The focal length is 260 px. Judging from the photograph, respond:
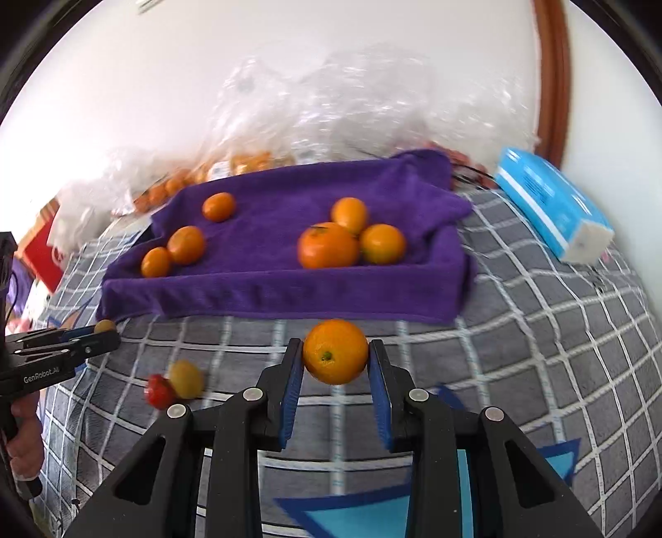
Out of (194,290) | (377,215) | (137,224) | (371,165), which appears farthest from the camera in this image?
(137,224)

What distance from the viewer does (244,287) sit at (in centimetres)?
16.7

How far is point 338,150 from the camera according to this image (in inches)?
12.76

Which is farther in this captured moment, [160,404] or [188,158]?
[188,158]

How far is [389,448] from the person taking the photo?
0.214 ft

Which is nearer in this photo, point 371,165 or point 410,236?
point 410,236

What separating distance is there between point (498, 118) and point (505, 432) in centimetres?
44.3

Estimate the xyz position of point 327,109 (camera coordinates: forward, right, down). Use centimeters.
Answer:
(29.5, -1.0, -24.0)

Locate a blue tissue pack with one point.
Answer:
(552, 211)

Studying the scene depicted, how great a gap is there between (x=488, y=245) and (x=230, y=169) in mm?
384

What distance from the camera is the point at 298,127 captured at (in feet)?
1.06

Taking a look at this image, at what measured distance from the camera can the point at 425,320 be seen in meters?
0.16

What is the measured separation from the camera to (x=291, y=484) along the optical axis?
0.322 feet

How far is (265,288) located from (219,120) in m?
0.36

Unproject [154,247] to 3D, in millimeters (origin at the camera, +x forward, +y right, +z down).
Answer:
(235, -205, -40)

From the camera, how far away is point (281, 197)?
311 mm

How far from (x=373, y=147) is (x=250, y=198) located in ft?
0.60

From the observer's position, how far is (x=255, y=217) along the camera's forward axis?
285mm
